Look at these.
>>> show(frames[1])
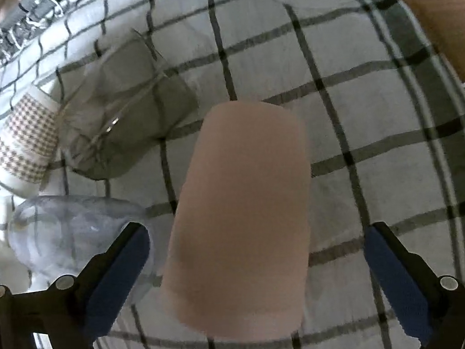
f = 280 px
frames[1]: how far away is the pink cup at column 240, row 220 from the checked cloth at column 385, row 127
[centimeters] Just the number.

11

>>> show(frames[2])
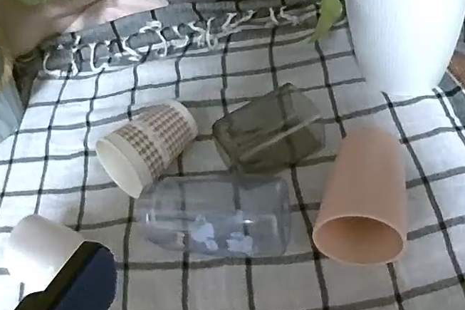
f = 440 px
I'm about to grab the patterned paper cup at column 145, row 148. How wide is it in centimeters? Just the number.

6

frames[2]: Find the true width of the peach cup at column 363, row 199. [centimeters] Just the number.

7

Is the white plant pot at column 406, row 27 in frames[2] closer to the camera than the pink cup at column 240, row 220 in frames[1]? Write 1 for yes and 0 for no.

0

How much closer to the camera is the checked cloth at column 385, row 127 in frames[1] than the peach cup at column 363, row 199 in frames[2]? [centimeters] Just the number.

16

